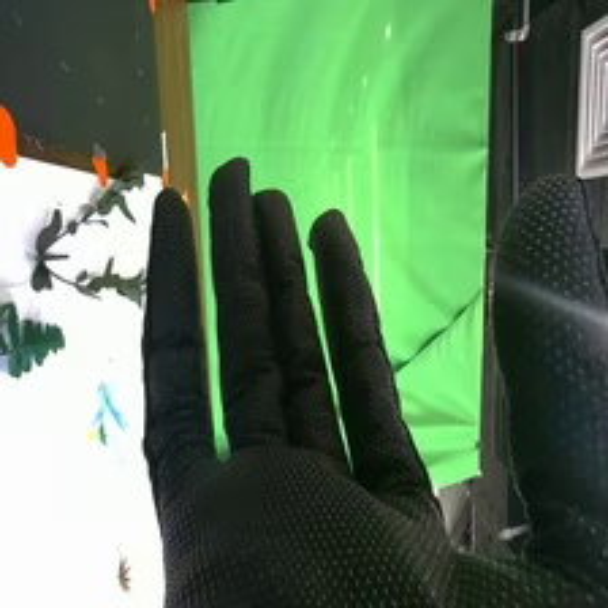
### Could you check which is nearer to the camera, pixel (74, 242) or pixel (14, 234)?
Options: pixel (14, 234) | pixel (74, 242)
pixel (14, 234)

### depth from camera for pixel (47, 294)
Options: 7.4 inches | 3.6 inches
7.4 inches

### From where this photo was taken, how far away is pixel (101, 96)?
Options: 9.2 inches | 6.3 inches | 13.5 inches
9.2 inches

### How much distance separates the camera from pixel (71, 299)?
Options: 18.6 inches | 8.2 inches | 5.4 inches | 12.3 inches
8.2 inches

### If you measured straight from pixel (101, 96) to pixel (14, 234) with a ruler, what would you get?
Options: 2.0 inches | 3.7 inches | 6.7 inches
3.7 inches

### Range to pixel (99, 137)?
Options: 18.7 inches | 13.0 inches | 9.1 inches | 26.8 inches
9.1 inches

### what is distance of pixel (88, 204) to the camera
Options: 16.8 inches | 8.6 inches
8.6 inches

